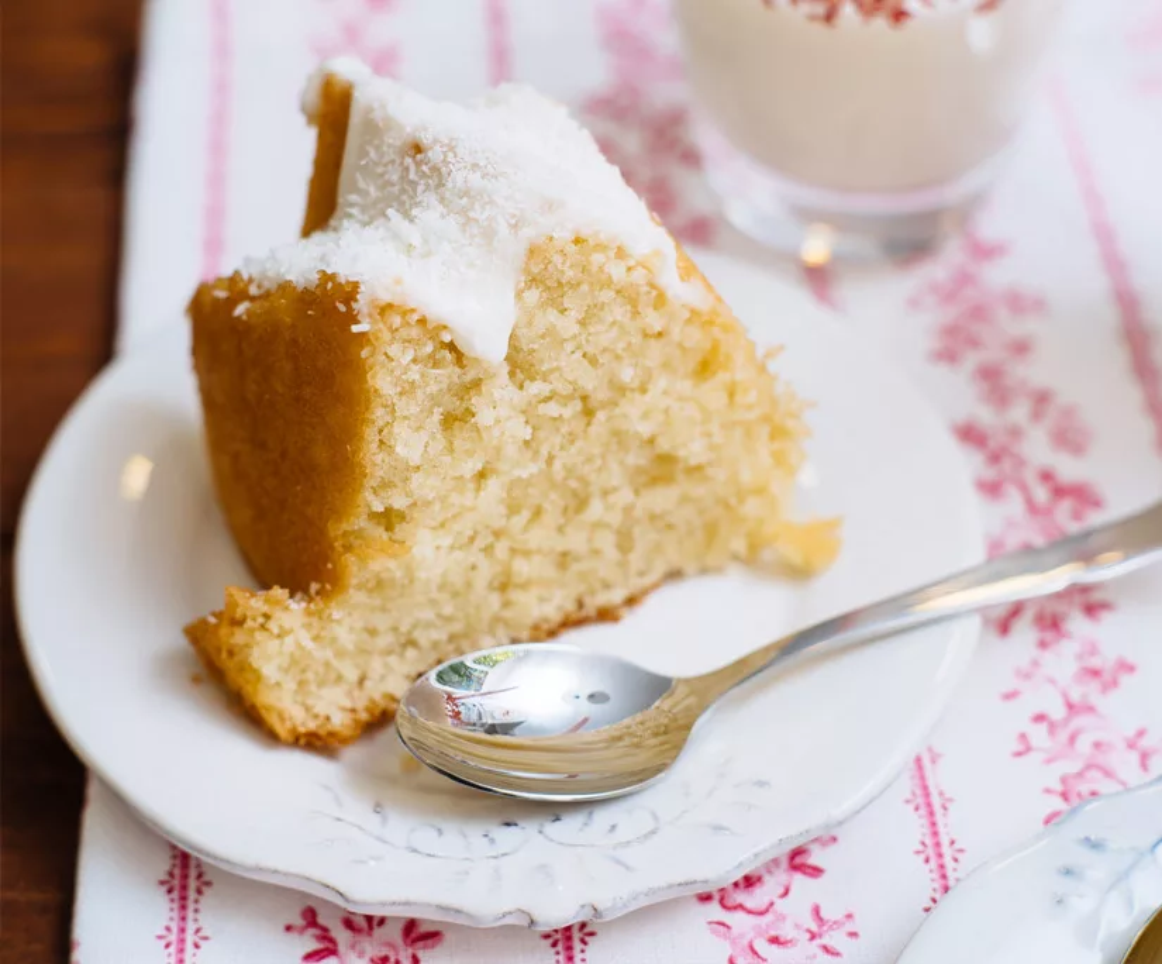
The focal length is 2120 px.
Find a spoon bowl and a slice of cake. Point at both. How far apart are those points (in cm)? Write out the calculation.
Spoon bowl: at (548, 722), depth: about 35.5 cm
Slice of cake: at (468, 406), depth: about 36.1 cm
Gap across the image: about 5.5 cm
Depth gap = 36.1 - 35.5 = 0.6 cm
Total distance = sqrt(gap across the image^2 + depth gap^2) = sqrt(5.5^2 + 0.6^2) = 5.5 cm
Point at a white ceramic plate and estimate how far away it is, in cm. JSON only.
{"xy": [447, 835], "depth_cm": 34.1}
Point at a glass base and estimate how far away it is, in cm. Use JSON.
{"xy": [835, 212], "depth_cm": 46.1}
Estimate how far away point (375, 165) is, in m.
0.366
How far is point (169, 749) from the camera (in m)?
0.348
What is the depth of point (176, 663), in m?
0.365
